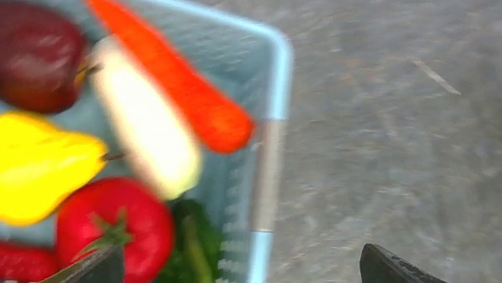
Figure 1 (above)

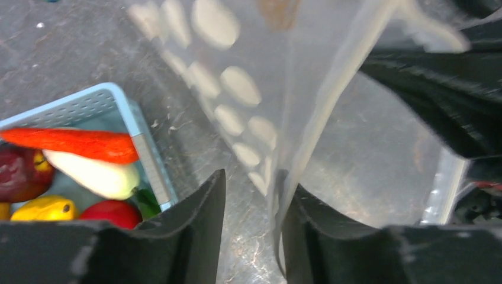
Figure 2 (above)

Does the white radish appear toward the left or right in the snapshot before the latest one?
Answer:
Left
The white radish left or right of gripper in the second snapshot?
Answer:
Left
